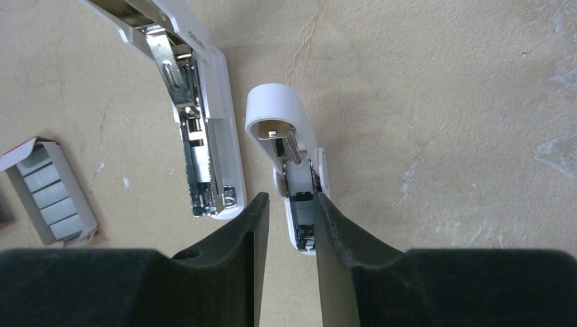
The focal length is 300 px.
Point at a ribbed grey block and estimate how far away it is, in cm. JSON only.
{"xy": [60, 210], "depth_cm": 21.2}
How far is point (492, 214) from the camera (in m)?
0.166
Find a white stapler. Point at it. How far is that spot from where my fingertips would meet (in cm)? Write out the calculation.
Where the fingertips would meet: pixel (290, 198), depth ~ 15.0 cm
White stapler: pixel (279, 129), depth ~ 11.5 cm
Ahead = object depth - fingertip depth = 11.5 - 15.0 = -3.5 cm
Right of the fingertips ~ -0.4 cm
Down from the fingertips ~ -3.0 cm
Distance = sqrt(ahead**2 + right**2 + down**2) = sqrt((-3.5)**2 + (-0.4)**2 + (-3.0)**2) = 4.6 cm
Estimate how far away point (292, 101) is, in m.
0.111
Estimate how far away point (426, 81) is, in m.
0.160
